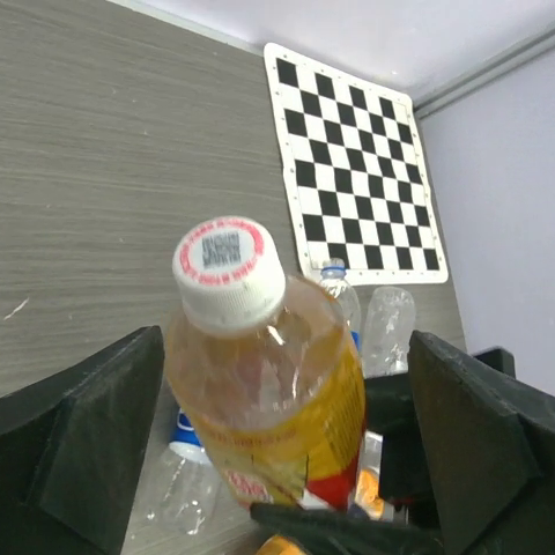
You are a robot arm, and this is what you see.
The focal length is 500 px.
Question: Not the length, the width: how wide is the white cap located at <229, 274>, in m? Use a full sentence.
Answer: Width-wise, the white cap located at <229, 274> comes in at 0.029 metres.

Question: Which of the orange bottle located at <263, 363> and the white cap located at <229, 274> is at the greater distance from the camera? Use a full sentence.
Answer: Comparing how far the orange bottle located at <263, 363> and the white cap located at <229, 274> are from the camera, the farther is the orange bottle.

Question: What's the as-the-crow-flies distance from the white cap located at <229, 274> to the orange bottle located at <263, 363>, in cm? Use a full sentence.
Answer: The distance of the white cap located at <229, 274> from the orange bottle located at <263, 363> is about 3.6 centimetres.

